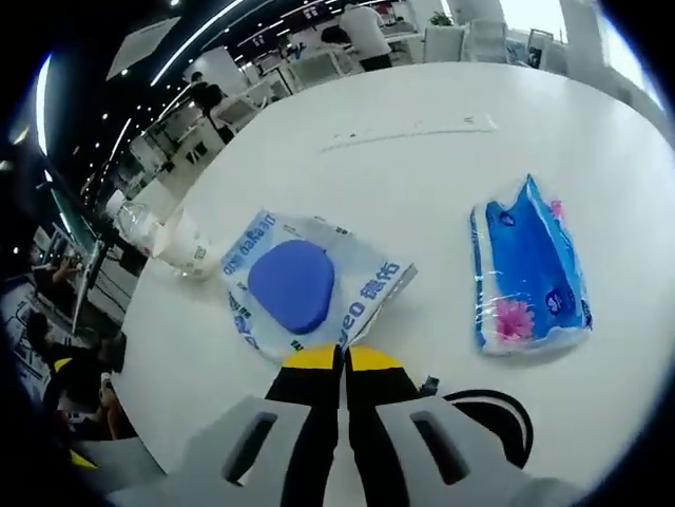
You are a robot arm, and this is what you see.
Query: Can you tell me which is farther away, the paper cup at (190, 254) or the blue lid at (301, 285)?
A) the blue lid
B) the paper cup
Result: B
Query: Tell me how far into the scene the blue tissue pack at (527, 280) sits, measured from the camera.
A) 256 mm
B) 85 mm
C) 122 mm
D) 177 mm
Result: C
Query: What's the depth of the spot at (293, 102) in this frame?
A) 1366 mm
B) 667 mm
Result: B
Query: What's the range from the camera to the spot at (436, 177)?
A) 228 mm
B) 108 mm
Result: A
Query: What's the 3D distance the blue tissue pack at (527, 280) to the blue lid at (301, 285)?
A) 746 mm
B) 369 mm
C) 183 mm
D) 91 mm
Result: C
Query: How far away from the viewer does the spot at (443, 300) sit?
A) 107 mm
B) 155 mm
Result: B
